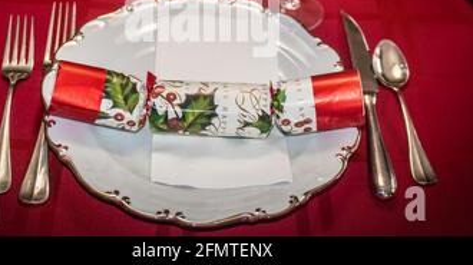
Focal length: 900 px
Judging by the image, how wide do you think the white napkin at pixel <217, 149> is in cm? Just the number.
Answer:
10.3
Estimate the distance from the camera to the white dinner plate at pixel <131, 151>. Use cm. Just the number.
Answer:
75.8
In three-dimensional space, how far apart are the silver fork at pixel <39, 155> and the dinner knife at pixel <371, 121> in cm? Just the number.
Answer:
29.4
